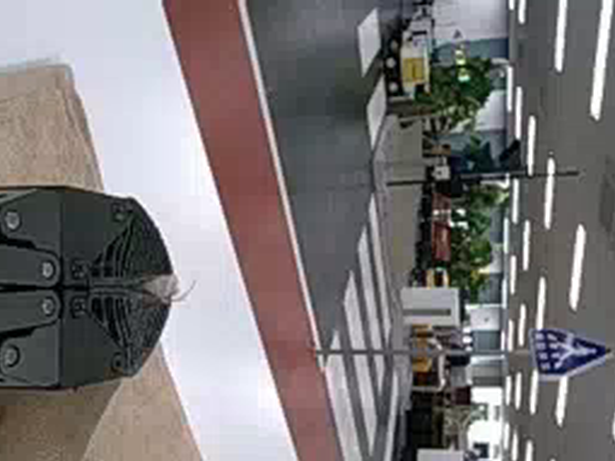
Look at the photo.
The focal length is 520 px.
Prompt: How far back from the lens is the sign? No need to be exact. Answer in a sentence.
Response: Seen from the camera, the sign lies at a depth of 3.4m.

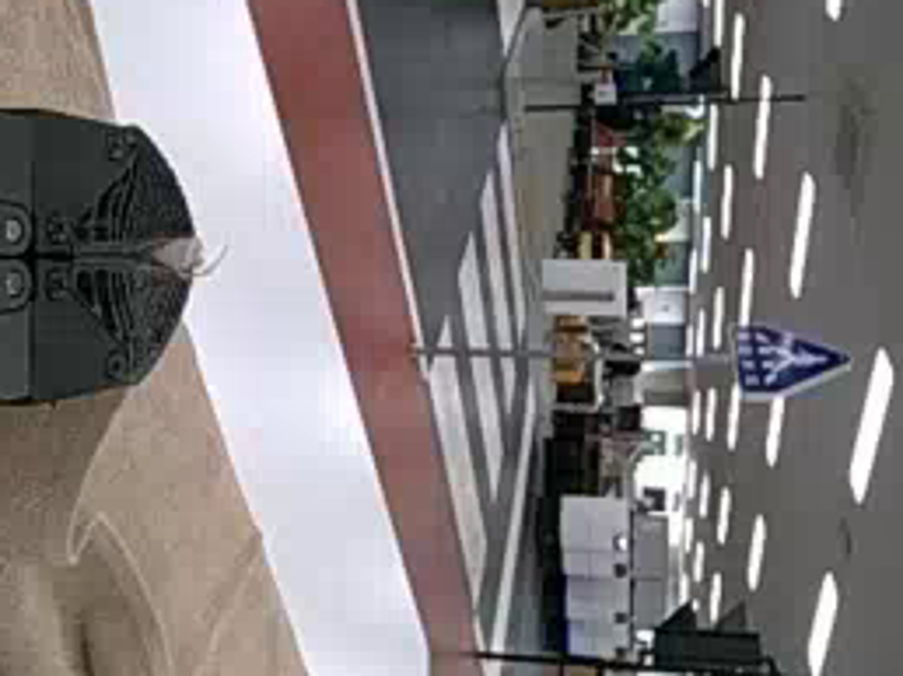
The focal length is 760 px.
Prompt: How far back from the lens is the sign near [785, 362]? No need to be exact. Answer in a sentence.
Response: Seen from the camera, the sign near [785, 362] lies at a depth of 3.4m.

